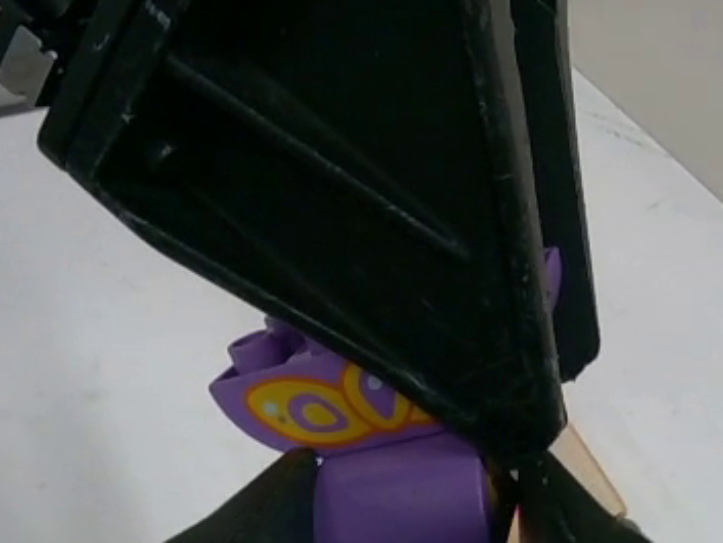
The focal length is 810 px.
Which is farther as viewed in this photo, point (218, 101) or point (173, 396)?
point (173, 396)

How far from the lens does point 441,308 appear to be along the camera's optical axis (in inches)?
4.83

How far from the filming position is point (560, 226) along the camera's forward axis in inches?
6.07

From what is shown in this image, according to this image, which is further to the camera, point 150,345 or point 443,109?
point 150,345

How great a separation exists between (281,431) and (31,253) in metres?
0.485

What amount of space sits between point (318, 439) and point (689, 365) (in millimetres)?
486

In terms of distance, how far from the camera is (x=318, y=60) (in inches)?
4.64

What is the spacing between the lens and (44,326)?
53.8cm

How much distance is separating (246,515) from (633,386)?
486 mm

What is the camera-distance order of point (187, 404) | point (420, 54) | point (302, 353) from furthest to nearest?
1. point (187, 404)
2. point (302, 353)
3. point (420, 54)

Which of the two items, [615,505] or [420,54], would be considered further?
[615,505]

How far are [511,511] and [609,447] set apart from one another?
1.326 ft

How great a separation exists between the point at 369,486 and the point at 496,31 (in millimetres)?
72

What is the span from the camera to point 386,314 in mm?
125

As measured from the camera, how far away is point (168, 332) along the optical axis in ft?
1.781

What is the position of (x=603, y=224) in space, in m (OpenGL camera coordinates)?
(0.199, 0.039, -0.658)

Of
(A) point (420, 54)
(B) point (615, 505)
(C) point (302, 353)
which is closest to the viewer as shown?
(A) point (420, 54)

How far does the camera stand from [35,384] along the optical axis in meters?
0.507

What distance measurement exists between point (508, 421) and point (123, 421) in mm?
410

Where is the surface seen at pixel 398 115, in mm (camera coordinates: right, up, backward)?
(5, 22, -117)

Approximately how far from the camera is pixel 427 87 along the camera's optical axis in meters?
0.115

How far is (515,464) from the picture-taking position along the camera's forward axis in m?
0.126

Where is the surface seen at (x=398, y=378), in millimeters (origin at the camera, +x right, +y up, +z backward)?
(6, -17, -126)
